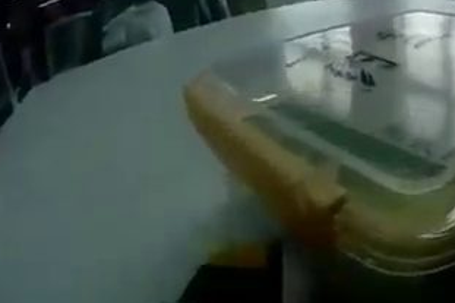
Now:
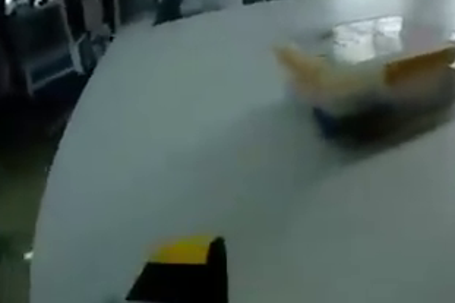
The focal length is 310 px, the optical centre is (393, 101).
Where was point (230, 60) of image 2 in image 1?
[140, 109]
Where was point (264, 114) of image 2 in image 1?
[176, 220]
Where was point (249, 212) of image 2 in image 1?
out of view
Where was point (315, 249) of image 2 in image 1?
out of view
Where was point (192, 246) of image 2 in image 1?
on the gripper
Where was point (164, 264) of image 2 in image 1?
on the gripper
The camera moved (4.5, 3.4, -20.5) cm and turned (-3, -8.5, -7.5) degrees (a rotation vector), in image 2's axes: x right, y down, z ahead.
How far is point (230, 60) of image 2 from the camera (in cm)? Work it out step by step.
Same point in image 1: (140, 109)
Lens distortion: too large to triangulate
Estimated depth ≈ 55.6 cm
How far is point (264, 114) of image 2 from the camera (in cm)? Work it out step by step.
Same point in image 1: (176, 220)
Lens distortion: too large to triangulate
Estimated depth ≈ 38.3 cm
